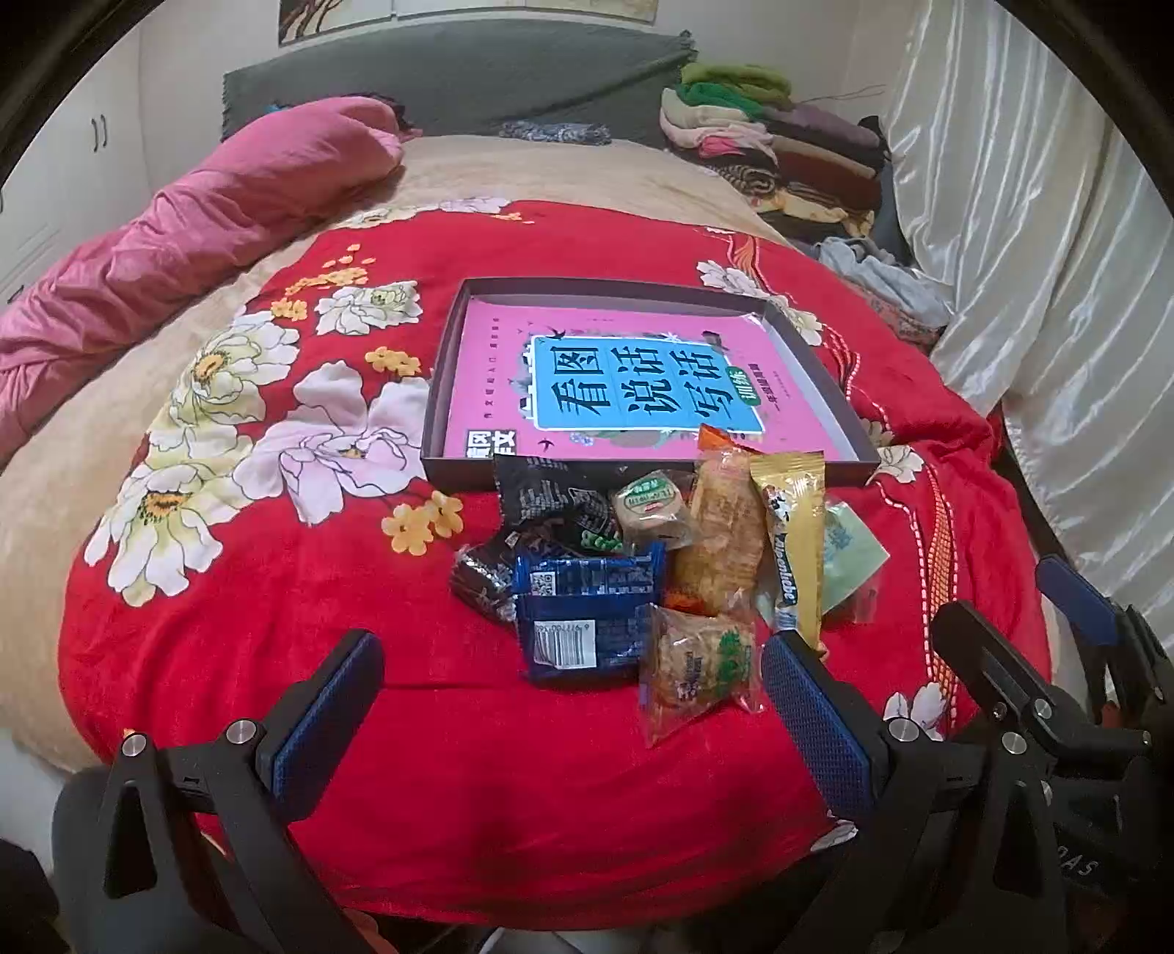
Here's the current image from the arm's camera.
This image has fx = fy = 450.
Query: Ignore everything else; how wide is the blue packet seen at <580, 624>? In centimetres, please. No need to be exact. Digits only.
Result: 6
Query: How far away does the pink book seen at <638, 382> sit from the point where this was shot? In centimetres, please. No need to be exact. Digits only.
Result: 33
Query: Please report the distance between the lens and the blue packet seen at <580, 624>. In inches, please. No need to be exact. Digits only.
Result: 8
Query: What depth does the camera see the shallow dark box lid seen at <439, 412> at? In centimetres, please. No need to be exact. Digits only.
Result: 27
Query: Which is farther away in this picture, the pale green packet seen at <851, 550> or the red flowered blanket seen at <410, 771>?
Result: pale green packet
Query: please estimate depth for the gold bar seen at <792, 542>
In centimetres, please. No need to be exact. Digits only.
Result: 20
